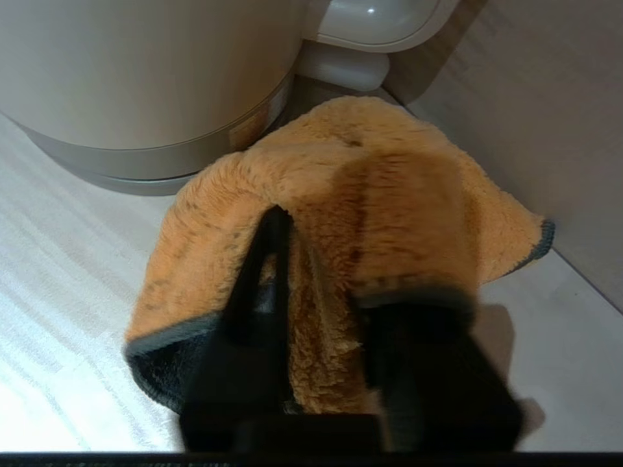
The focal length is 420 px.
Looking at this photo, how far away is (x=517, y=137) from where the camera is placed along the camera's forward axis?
0.18m

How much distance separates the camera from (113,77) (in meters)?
0.11

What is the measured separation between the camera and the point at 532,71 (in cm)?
14.9

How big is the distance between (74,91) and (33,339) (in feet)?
0.39

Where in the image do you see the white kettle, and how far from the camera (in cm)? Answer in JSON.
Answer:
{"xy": [134, 78], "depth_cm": 11.6}

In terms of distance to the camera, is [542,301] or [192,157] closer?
[192,157]

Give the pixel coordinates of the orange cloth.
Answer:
(327, 175)

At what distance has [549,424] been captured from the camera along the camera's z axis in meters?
0.19

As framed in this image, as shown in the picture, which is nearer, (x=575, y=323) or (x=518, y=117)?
(x=518, y=117)

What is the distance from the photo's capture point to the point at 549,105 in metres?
0.15

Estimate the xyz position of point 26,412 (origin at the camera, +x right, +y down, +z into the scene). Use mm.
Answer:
(-121, 76, 169)

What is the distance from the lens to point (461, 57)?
16.6 cm

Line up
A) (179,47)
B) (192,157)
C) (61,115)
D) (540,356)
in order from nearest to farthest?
(179,47) < (61,115) < (192,157) < (540,356)

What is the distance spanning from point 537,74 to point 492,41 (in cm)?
1.9

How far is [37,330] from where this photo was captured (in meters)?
0.18

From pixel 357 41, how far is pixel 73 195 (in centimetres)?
14.7

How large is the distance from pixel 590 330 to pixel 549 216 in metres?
0.06

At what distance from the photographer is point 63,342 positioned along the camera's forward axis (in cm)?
17.7

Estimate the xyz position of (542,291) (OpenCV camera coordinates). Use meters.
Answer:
(0.113, 0.028, 0.209)
